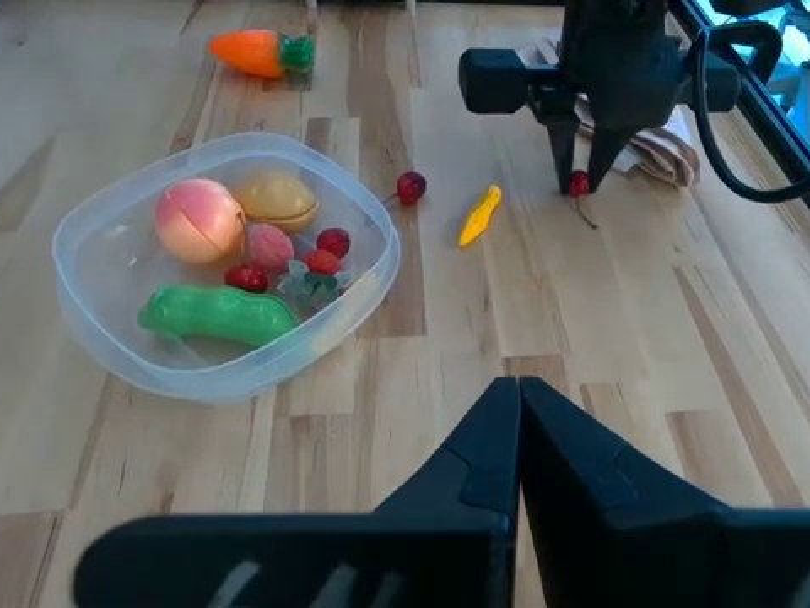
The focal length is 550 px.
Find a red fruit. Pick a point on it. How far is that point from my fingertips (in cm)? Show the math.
Where the fingertips would meet: at (524, 401), depth ≈ 10.9 cm
Red fruit: at (245, 277), depth ≈ 31.8 cm
Forward = object depth - fingertip depth = 31.8 - 10.9 = 20.9 cm
Right of the fingertips ≈ -14.1 cm
Down from the fingertips ≈ -3.6 cm
Distance = sqrt(forward^2 + right^2 + down^2) = sqrt(20.9^2 + (-14.1)^2 + (-3.6)^2) = 25.5 cm
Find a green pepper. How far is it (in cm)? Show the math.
Pixel: (226, 313)
Edge pixels: (215, 337), (221, 287)
Apparent size = sqrt((221 - 215)^2 + (337 - 287)^2) = 50 px
Actual size ≈ 2.8 cm
Depth = focal length * actual size / apparent size = 550 * 2.8 / 50 = 30.8 cm
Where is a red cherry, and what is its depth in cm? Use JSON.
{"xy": [410, 183], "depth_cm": 39.7}
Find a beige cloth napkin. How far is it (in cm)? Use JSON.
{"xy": [660, 152], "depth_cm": 43.4}
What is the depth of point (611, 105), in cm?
35.6
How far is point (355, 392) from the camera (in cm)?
30.9
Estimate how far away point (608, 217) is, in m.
0.41
